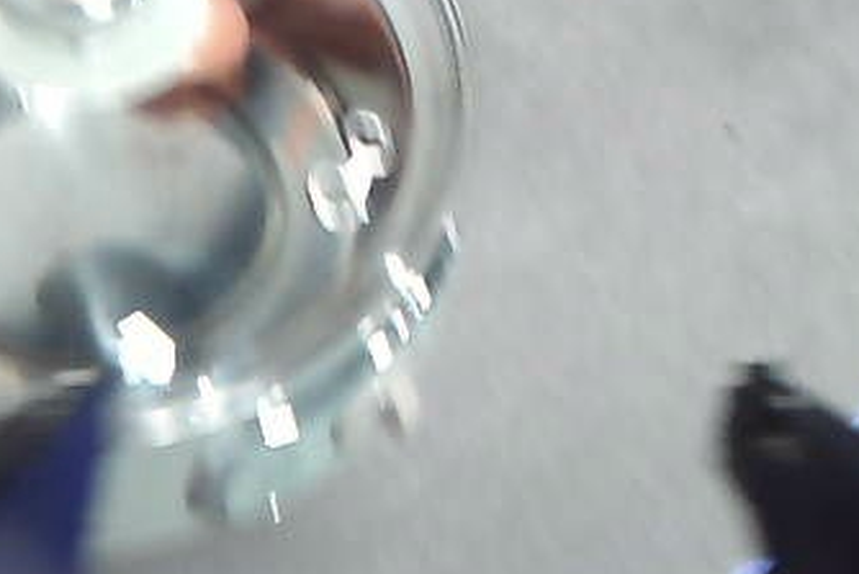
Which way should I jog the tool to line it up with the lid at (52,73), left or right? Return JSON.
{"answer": "left"}
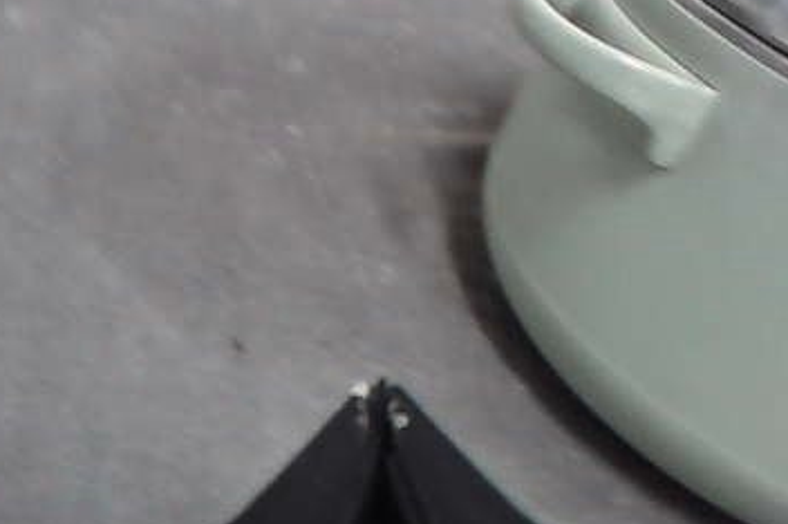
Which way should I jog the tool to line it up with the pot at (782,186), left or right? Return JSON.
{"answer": "right"}
